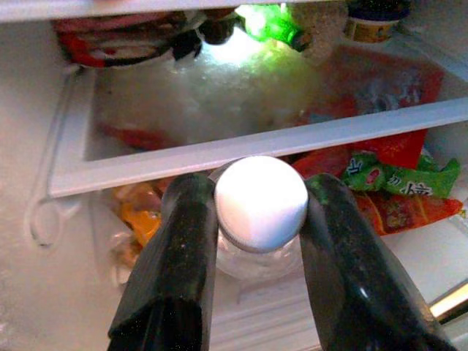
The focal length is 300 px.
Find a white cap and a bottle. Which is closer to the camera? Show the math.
White cap: pixel (260, 193), depth ~ 8.9 cm
Bottle: pixel (265, 22), depth ~ 48.8 cm
Compare the depths: 8.9 < 48.8
Closer to the camera: white cap
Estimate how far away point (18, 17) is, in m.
0.170
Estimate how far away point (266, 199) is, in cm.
8.8
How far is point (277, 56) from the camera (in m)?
0.501
